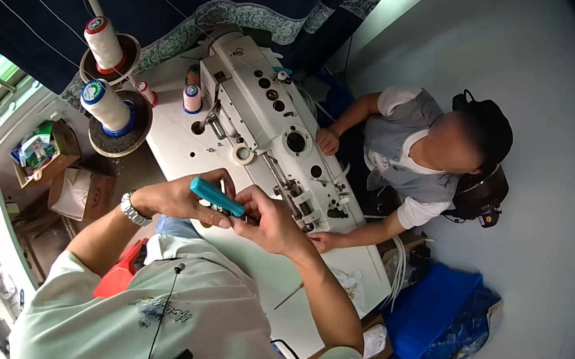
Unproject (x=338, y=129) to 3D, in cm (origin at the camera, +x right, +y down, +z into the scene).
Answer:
(18.3, -17.9, 83.2)

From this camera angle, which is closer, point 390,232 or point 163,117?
point 163,117

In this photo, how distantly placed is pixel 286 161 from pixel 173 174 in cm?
35.3

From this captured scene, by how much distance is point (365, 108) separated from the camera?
0.857 m

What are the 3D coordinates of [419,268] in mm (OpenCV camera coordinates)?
(900, 564, 1350)

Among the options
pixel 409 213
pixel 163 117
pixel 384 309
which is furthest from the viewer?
pixel 384 309

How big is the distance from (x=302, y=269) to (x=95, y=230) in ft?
1.148

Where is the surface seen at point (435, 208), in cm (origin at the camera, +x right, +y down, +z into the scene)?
(48.8, 8.6, 67.6)

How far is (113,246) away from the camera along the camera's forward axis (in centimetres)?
30.3

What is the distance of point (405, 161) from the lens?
73.3 centimetres

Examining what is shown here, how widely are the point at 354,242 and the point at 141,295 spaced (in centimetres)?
69.7

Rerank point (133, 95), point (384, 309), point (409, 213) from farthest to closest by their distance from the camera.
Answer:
1. point (384, 309)
2. point (409, 213)
3. point (133, 95)

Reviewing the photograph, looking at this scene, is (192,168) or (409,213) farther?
(409,213)

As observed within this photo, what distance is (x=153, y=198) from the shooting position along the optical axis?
31.5cm

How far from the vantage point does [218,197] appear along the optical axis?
32.3cm

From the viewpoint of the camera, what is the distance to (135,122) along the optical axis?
0.327 m

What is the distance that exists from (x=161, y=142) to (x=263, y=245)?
19.51 inches

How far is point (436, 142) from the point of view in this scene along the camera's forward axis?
557 mm

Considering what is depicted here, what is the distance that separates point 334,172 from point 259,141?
37.2cm

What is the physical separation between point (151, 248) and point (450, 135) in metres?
0.785

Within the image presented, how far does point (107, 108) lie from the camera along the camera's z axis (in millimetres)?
240

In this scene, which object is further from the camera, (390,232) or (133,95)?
(390,232)

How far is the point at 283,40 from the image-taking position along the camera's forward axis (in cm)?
80.5
